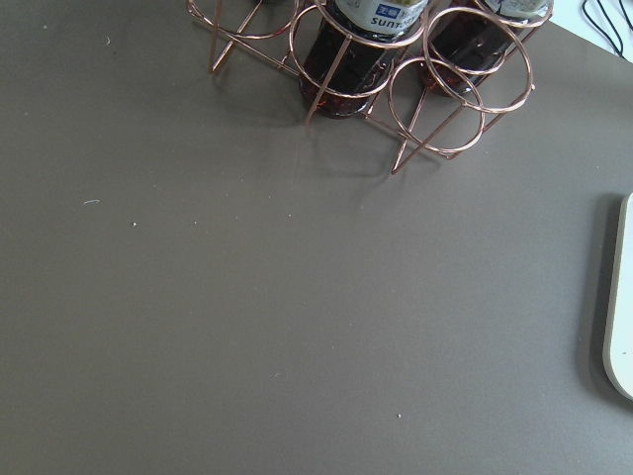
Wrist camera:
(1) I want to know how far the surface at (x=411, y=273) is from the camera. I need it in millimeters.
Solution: 389 mm
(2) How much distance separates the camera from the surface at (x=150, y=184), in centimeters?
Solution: 34.7 cm
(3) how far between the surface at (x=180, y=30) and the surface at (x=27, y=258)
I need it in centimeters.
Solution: 22.2 cm
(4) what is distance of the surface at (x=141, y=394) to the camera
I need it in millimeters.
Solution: 307 mm
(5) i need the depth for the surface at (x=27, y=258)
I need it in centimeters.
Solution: 31.0 cm
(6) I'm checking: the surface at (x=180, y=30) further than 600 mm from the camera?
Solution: no
